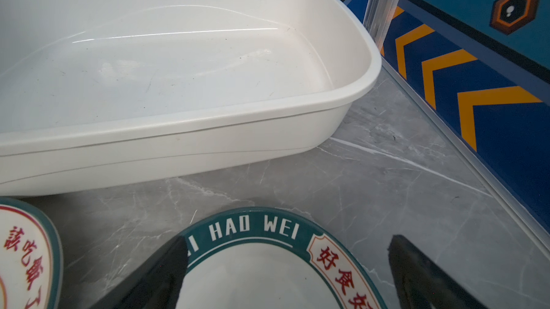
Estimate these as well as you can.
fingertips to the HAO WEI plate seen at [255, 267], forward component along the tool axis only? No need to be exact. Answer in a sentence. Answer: For the fingertips to be even with the HAO WEI plate seen at [255, 267], the arm must advance 3 centimetres.
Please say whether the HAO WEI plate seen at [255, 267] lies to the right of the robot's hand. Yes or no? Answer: no
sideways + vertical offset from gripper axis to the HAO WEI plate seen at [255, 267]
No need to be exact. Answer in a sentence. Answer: To center the HAO WEI plate seen at [255, 267] on the tool axis, the gripper moves 2 centimetres to the left and 7 centimetres down.
